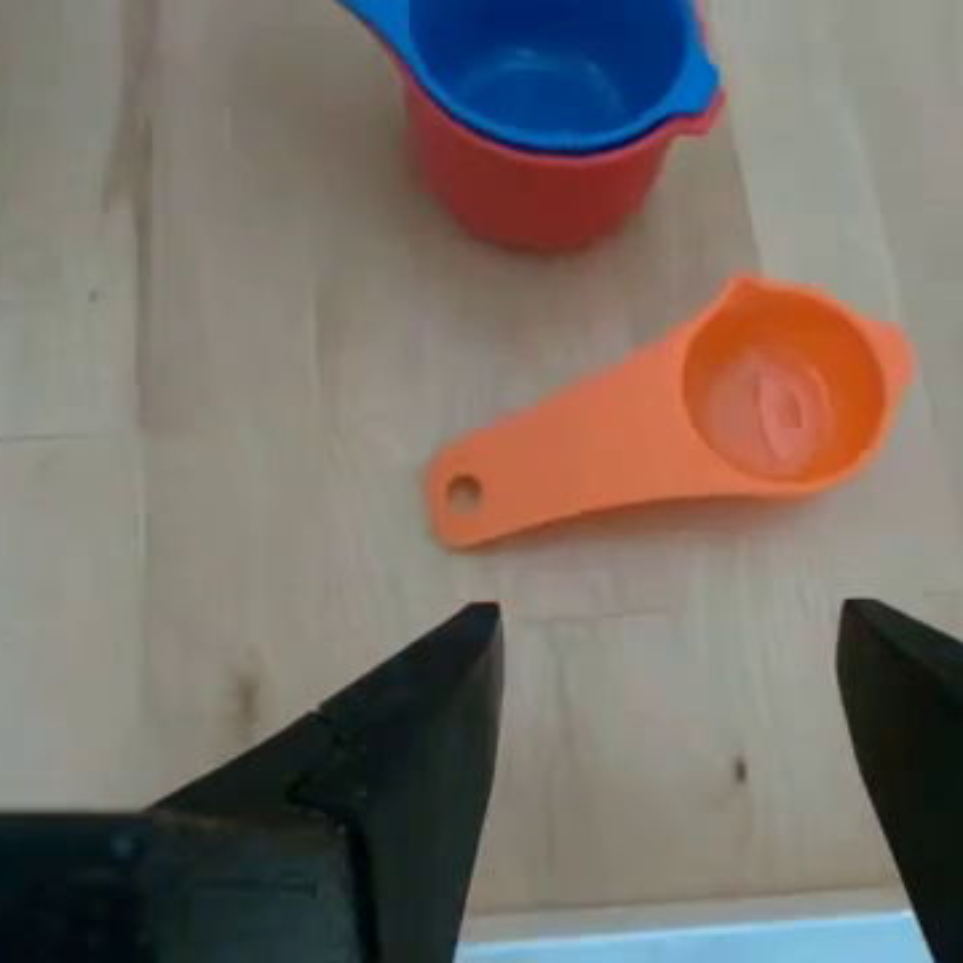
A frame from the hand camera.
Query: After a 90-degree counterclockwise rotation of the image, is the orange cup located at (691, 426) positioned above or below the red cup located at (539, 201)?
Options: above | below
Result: above
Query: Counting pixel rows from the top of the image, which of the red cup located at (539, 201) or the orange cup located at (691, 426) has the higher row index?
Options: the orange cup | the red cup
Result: the orange cup
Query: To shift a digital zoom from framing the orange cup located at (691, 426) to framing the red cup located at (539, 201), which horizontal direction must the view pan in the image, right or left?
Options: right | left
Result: left
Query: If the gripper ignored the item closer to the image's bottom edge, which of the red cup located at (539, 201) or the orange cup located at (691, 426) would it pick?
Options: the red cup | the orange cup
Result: the red cup
